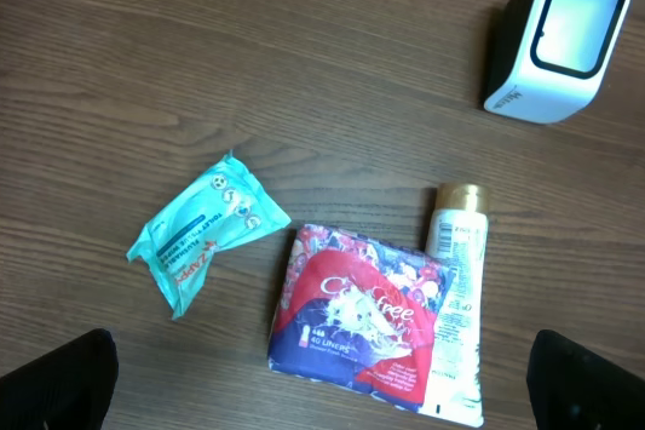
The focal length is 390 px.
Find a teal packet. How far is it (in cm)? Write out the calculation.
Location: (223, 213)
Edges: (153, 277), (261, 185)
Span in the image = sqrt((261 - 153)^2 + (277 - 185)^2) = 142 px
Actual span: about 12.2 cm
Distance = focal length * actual span / span in the image = 390 * 12.2 / 142 = 33.5 cm
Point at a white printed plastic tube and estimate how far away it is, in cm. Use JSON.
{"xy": [460, 219], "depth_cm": 34.0}
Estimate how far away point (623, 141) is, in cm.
43.3
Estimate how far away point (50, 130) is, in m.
0.340
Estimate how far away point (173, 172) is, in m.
0.353
